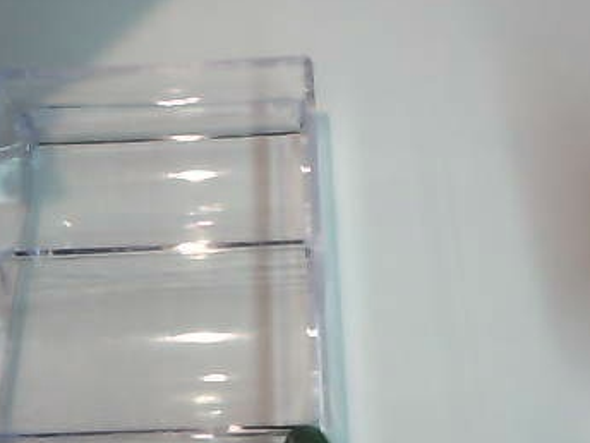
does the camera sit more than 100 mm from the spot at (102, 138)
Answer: yes
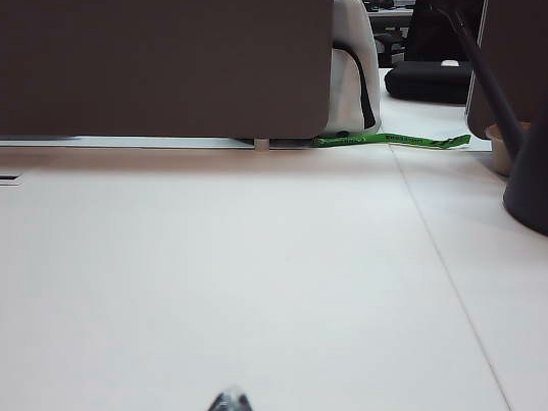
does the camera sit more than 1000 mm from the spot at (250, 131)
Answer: no
